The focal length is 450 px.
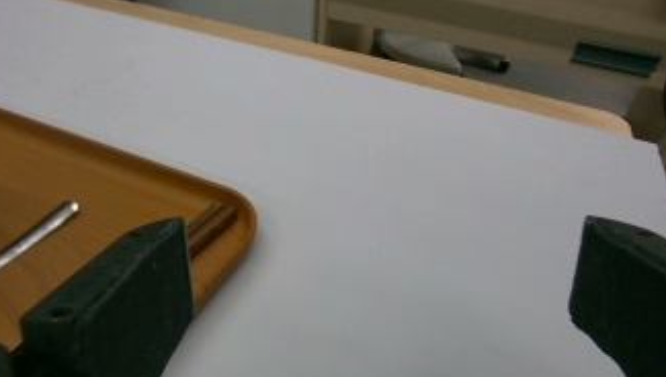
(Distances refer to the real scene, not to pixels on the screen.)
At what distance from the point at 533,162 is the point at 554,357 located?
0.166 m

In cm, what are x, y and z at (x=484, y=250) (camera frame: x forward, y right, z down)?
(24.0, 8.3, 3.4)

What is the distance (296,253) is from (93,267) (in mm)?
159

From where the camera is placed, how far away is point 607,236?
8.5cm

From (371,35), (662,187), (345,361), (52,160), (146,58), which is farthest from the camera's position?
(371,35)

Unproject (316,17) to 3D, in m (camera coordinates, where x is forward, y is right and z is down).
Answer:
(1.495, -0.053, -0.564)

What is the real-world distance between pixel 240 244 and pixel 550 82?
2116 millimetres

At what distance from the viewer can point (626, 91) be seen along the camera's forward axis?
198.5 cm

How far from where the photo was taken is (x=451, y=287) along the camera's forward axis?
0.711 feet

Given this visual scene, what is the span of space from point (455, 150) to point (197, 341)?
222 mm

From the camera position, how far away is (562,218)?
10.55 inches

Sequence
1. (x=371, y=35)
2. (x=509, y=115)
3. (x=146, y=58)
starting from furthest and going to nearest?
(x=371, y=35) → (x=146, y=58) → (x=509, y=115)

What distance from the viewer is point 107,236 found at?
22.7cm

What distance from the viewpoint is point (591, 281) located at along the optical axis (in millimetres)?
89

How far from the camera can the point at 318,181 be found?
0.926 ft

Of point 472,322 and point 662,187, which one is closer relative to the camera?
point 472,322

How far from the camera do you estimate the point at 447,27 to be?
137.8 cm

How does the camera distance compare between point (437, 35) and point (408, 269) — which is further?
point (437, 35)

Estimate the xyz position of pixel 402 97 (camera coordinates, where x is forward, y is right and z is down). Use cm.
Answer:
(38.8, 6.1, -7.9)

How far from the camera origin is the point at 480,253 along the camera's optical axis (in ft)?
0.784

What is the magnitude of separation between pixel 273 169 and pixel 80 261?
4.81 inches

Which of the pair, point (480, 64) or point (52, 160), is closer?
point (52, 160)

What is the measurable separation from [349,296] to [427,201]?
9.2 centimetres
